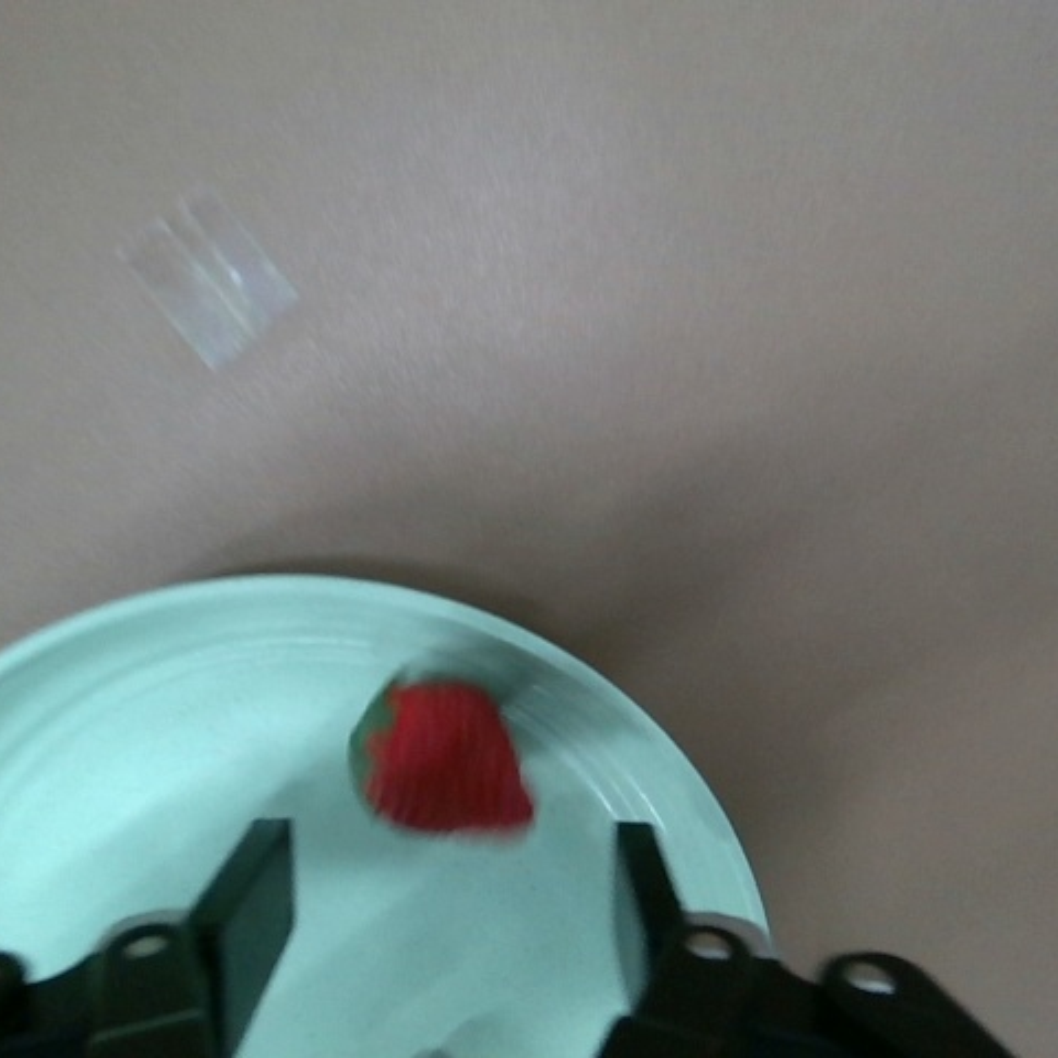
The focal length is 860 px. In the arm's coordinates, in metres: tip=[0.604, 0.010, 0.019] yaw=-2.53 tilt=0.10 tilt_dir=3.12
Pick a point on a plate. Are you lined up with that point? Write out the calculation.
Plate: pixel (58, 750)
Spot straight below the gripper: (451, 850)
Offset right in the picture ≈ -0.079 m
Offset up in the picture ≈ 0.019 m
Picture right, in the arm's axes = (cos(yaw), sin(yaw)) = (cos(-2.53), sin(-2.53)) = (-0.819, -0.574)
Picture up, in the arm's axes = (-sin(yaw), cos(yaw)) = (0.574, -0.819)
Move = offset right * picture right + offset up * picture up = -0.079 * (-0.819, -0.574) + 0.019 * (0.574, -0.819) = (0.076, 0.030) m
New position = tip + move = (0.604, 0.010) + (0.076, 0.030) = (0.680, 0.040) m
Distance to move = sqrt(0.076^2 + 0.030^2) = 0.082 m
Lined up (within 0.02 m)? 0.082 >= 0.02, so no
